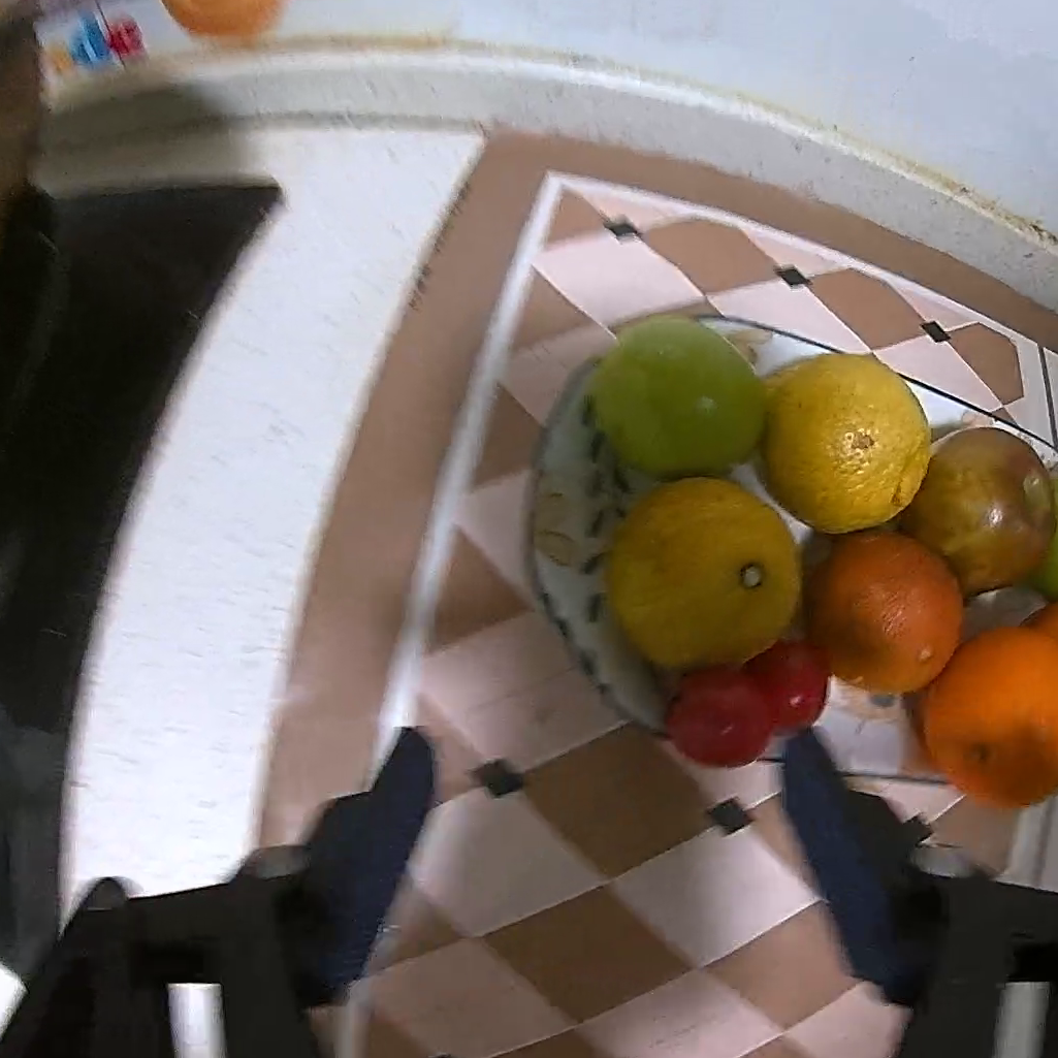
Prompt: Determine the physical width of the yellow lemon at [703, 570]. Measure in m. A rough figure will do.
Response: It measures about 0.06 m.

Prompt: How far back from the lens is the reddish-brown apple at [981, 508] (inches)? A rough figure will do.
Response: Depth: 8 in.

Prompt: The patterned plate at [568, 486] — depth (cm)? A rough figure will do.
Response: 21 cm.

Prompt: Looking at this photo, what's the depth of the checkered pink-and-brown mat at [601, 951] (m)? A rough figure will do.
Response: I'd estimate 0.20 m.

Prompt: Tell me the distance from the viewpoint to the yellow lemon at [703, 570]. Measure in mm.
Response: It's 167 mm away.

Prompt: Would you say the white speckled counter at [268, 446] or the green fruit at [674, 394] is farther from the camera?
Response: The white speckled counter, it's more distant.

